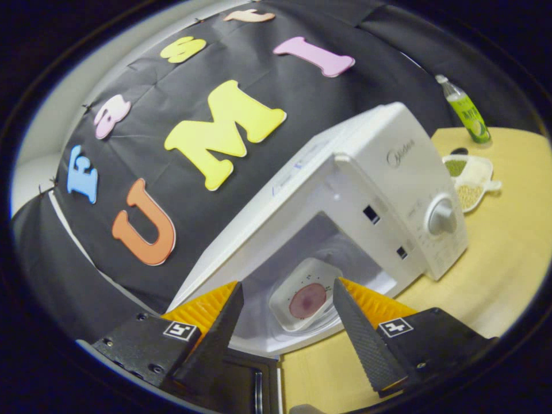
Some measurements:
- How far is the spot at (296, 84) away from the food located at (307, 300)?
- 69.7 cm.
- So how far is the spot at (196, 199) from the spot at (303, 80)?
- 58.9 cm.
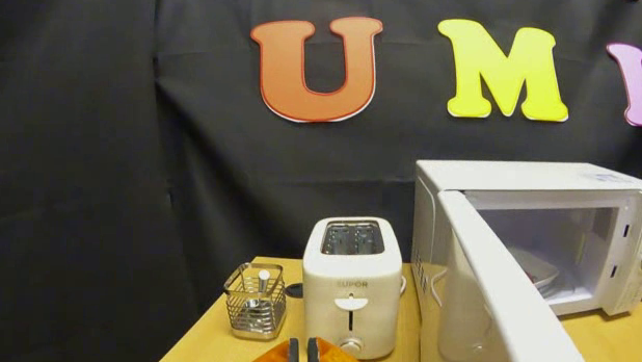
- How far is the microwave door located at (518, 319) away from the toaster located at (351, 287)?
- 25.4 cm.
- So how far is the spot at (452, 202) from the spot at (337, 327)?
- 21.3 cm.
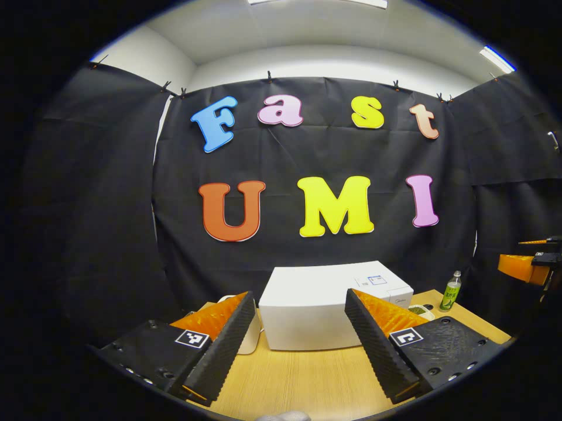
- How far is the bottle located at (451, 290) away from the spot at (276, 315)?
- 60.3 cm.
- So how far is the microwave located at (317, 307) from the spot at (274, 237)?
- 45.6 cm.
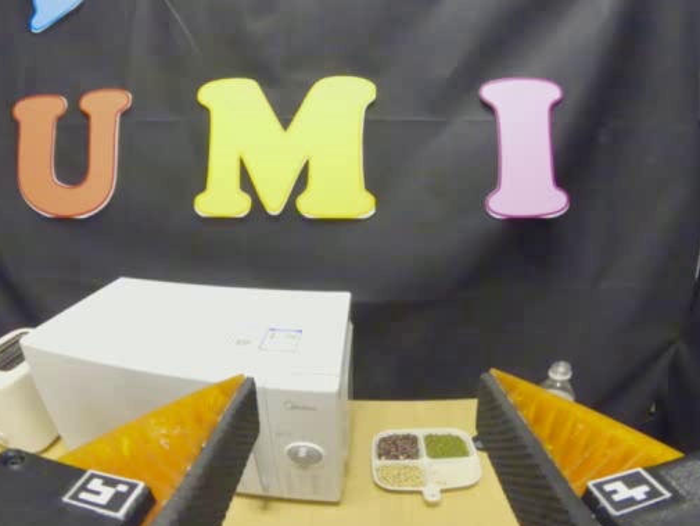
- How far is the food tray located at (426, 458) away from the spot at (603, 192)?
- 66.2 cm.
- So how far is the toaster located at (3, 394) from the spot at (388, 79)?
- 90.1 cm.
